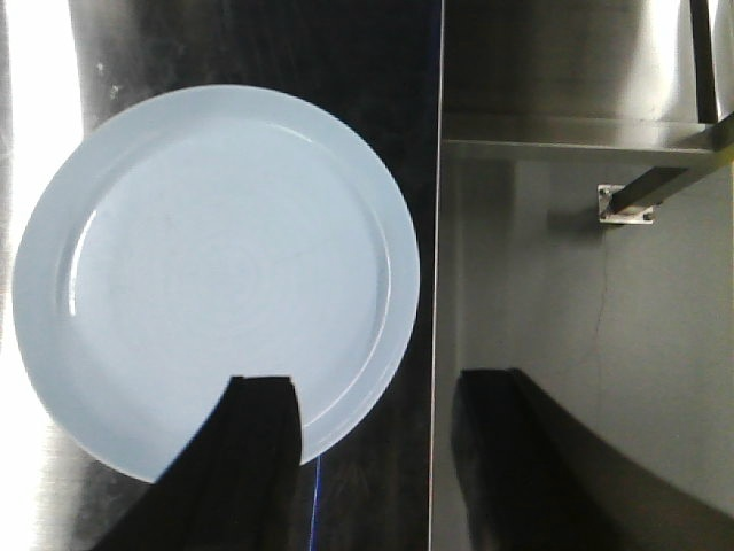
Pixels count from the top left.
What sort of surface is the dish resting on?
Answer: A shiny, dark metallic surface
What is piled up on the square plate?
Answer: Nothing; the plate is round and empty.
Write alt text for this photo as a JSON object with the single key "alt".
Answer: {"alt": "A pale round plate on a shiny metallic surface, with dark gripper fingers in the foreground"}
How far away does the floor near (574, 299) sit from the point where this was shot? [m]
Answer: 1.102 m.
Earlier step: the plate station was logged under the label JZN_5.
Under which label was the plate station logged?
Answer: JZN_5
